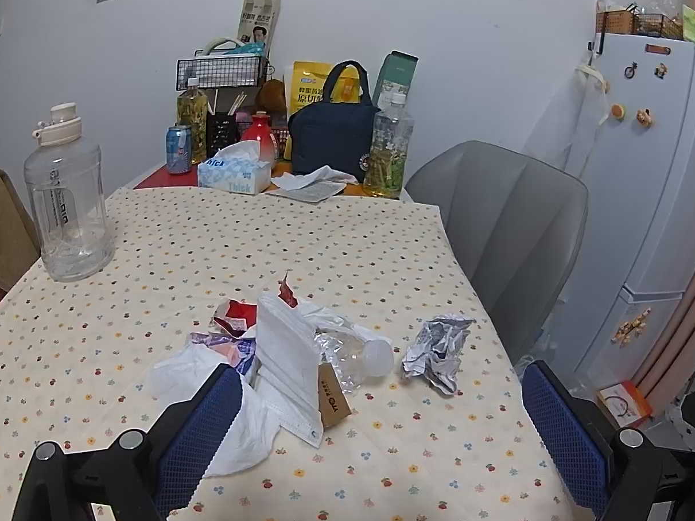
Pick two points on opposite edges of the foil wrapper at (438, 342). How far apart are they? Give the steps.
Physical size ≈ 6.5 cm
Endpoints: (428, 380), (446, 315)
Size in pixels = √((446 - 428)² + (380 - 315)²) = 67 px
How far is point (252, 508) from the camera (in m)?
0.19
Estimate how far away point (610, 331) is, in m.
1.01
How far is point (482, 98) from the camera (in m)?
1.10
